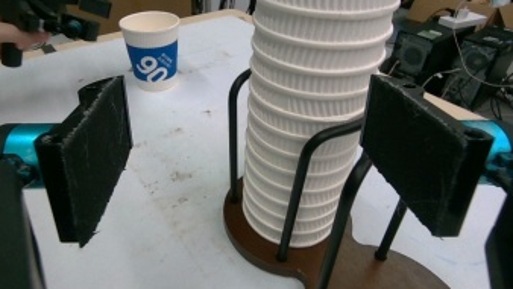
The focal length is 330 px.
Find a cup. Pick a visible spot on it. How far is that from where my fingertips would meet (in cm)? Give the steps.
Where the fingertips would meet: at (245, 133), depth: about 11.2 cm
Cup: at (157, 61), depth: about 43.5 cm
Ahead = object depth - fingertip depth = 43.5 - 11.2 = 32.3 cm
Right of the fingertips: about -9.1 cm
Down from the fingertips: about -7.5 cm
Distance = sqrt(ahead^2 + right^2 + down^2) = sqrt(32.3^2 + (-9.1)^2 + (-7.5)^2) = 34.4 cm
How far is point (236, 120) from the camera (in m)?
0.243
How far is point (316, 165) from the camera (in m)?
0.205
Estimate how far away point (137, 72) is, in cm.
45.0
